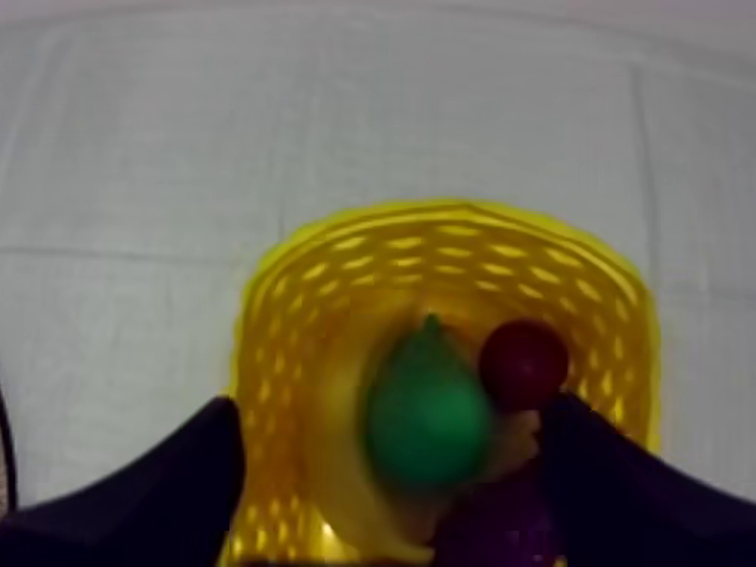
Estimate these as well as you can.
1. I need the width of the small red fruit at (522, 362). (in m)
0.046 metres.
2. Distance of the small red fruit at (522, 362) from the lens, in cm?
28.8 centimetres.
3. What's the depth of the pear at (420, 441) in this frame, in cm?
26.9 centimetres.
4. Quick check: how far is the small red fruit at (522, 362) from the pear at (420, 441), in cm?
6.5 centimetres.
